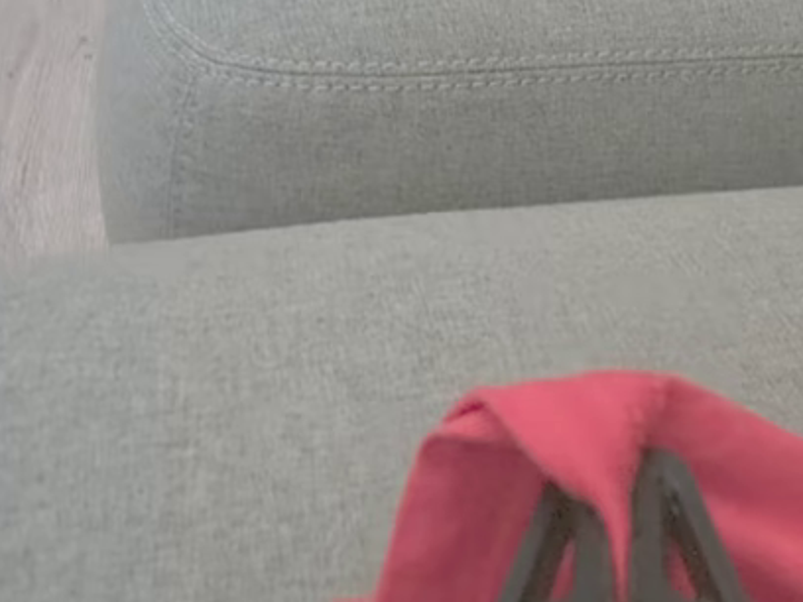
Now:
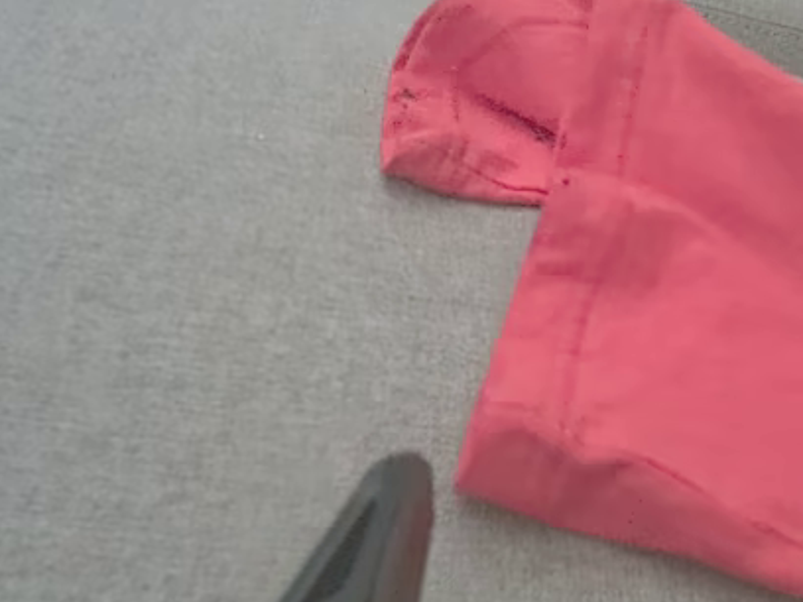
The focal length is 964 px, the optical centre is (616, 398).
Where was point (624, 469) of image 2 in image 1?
out of view
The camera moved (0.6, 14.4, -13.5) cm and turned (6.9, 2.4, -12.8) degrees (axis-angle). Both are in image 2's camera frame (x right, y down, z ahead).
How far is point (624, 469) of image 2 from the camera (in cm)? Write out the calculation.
Same point in image 1: out of view, so can't triangulate
Depth by eye ≈ 17.9 cm
